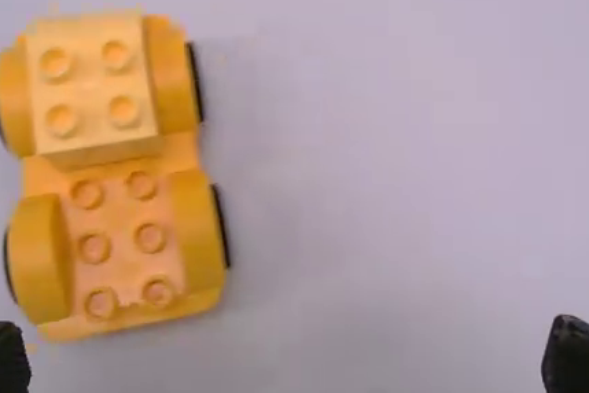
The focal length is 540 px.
What's the camera depth reading for the paler yellow block at pixel (92,90)? In m, please. No need to be exact. Leave out the unit.
Answer: 0.15
Which way should you move, and how far in each direction, so you point directly at the paler yellow block at pixel (92,90)? In m, please. No need to be exact. Leave out the unit. Use signs: + is right and down.
Answer: (-0.05, -0.02)
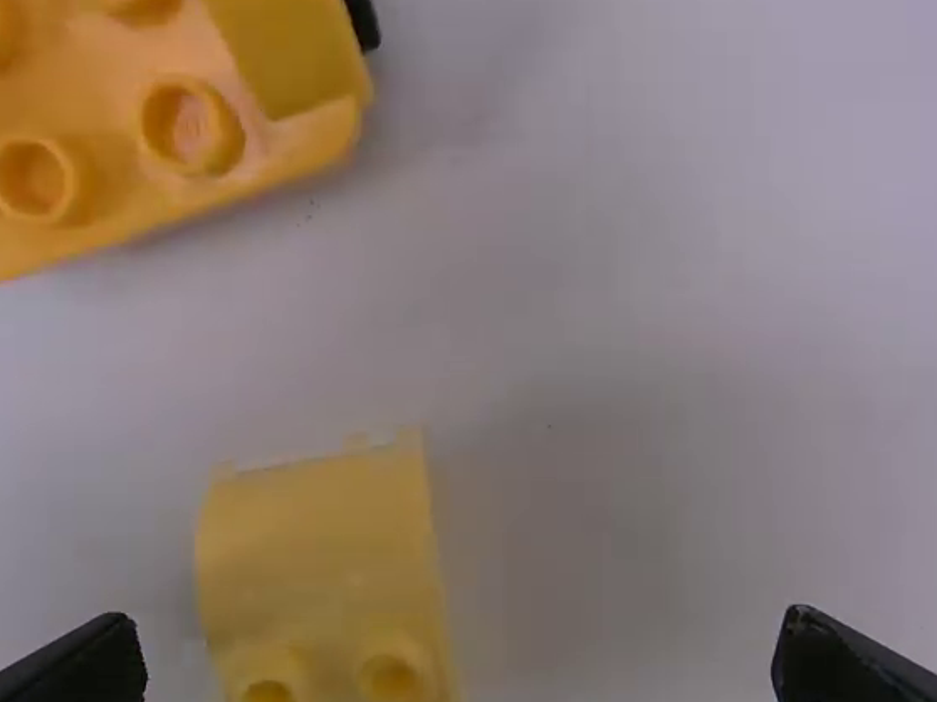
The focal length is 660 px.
What's the camera depth reading for the loose yellow block? In m, please. No need to be exact. Leave out the unit.
Answer: 0.08
